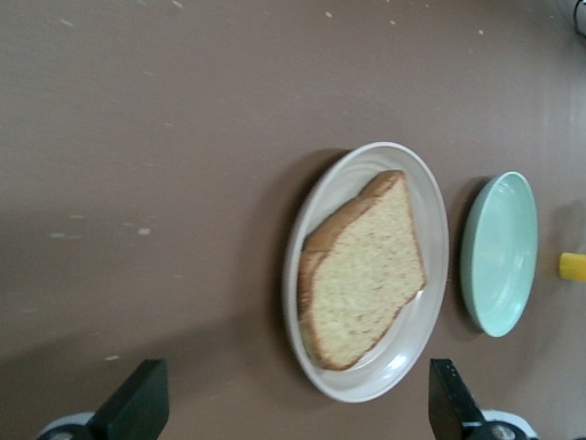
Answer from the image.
Report fingertip-to-slice range. approx 17.7 centimeters
